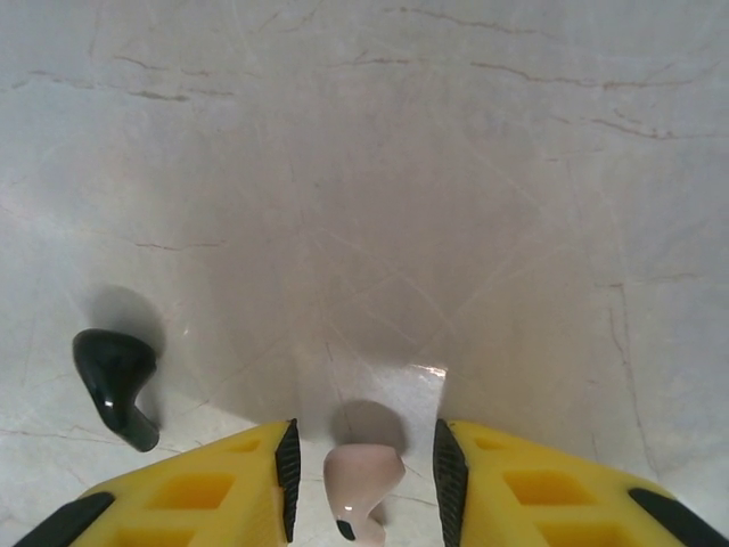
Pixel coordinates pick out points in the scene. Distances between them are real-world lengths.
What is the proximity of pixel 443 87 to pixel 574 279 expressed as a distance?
0.038 meters

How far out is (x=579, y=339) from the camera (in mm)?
78

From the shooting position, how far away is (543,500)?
0.071 m

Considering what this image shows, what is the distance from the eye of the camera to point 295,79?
0.224 ft

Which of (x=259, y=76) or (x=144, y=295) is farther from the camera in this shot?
(x=144, y=295)

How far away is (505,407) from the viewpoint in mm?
86

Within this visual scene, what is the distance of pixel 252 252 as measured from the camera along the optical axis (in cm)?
8.2

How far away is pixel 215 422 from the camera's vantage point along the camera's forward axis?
10.1 centimetres

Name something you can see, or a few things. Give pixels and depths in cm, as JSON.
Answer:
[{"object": "black earbud", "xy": [114, 382], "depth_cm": 8.6}, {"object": "table", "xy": [480, 171], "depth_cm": 6.9}]

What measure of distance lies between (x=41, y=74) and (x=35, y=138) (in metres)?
0.011

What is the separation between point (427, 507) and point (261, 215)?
0.074m

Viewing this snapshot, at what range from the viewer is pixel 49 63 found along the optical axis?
0.074 metres

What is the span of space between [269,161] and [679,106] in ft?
0.200

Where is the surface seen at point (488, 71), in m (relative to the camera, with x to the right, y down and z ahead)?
(0.018, -0.029, 0.064)

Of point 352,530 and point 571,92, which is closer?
point 571,92

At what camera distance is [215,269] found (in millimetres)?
84

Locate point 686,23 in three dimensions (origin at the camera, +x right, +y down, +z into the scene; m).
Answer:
(0.042, -0.033, 0.058)
